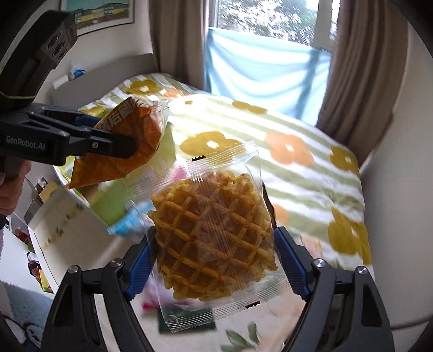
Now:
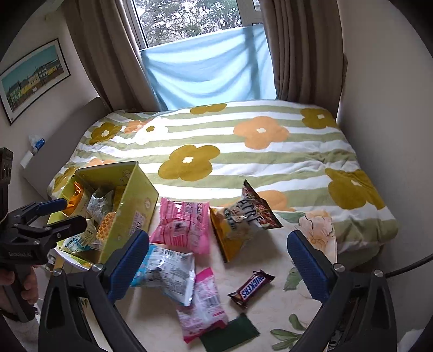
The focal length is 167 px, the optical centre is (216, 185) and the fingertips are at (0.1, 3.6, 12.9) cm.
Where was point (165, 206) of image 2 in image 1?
[180, 173]
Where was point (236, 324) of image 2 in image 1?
[197, 313]
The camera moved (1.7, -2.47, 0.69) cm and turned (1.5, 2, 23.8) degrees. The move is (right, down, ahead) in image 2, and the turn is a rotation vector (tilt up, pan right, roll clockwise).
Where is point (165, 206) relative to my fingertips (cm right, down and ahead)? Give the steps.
Match in image 1: (180, 173)
Lens distortion: too large to triangulate
Depth ~ 34.8 cm
Right of the camera ~ -11.1 cm
Down from the camera ~ 4.7 cm
From the fingertips = (right, down, depth) - fingertips = (-11.1, 4.7, 34.8) - (0.1, 3.6, 12.9) = (-11.2, 1.1, 21.9) cm
If I closed now, would that point be between the fingertips? no
